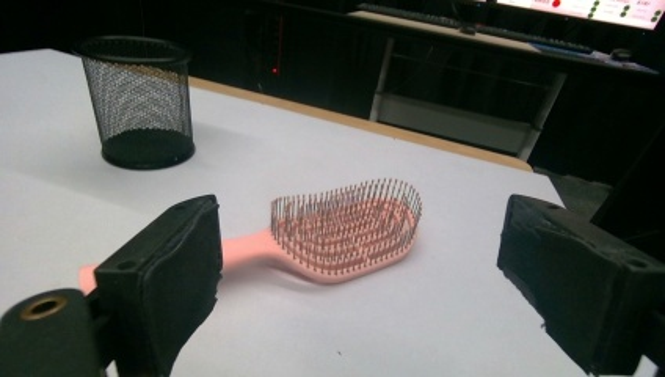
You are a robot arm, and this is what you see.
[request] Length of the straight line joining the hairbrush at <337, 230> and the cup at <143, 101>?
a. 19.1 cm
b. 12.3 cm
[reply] a.
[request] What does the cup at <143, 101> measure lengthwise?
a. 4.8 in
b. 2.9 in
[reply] a.
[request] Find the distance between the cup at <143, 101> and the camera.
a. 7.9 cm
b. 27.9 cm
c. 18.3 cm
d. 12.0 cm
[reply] b.
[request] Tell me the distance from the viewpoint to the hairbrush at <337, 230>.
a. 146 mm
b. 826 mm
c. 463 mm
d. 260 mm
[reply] d.
